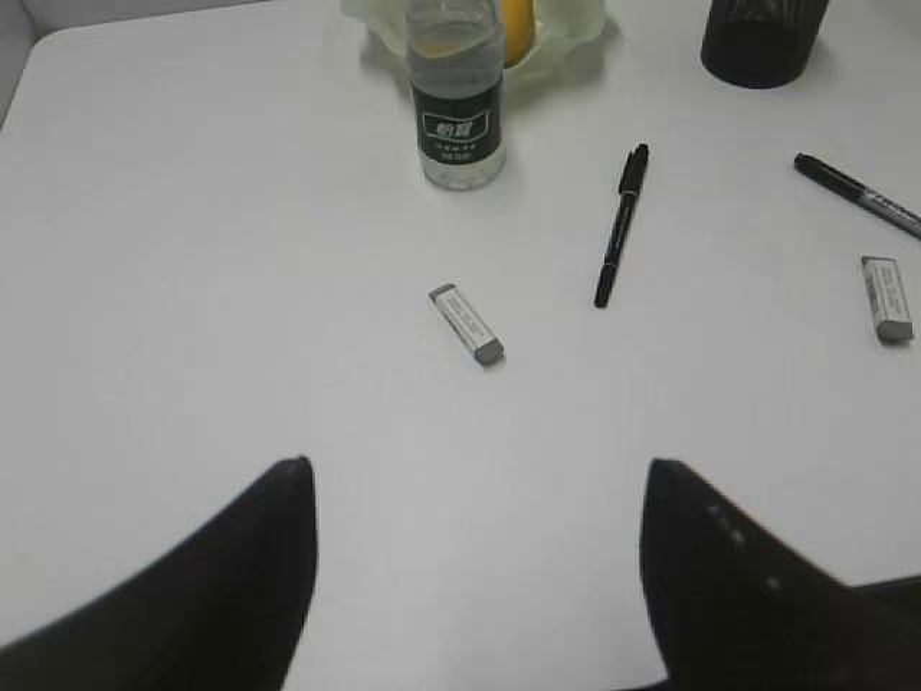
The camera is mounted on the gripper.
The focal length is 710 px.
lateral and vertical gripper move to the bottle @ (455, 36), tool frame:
0.8 centimeters left; 7.7 centimeters up.
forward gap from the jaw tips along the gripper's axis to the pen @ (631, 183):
36.9 centimeters.
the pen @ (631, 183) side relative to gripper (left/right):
Right.
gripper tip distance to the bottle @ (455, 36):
34.4 centimeters.
